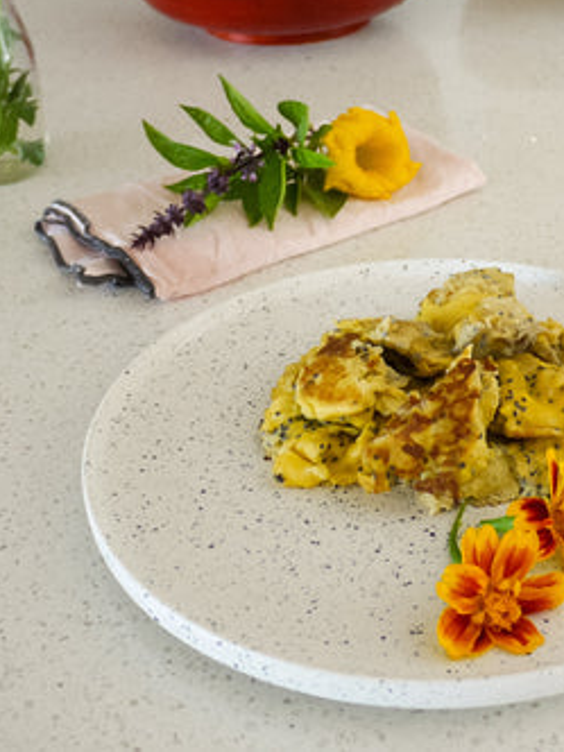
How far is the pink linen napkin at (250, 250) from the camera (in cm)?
77.8
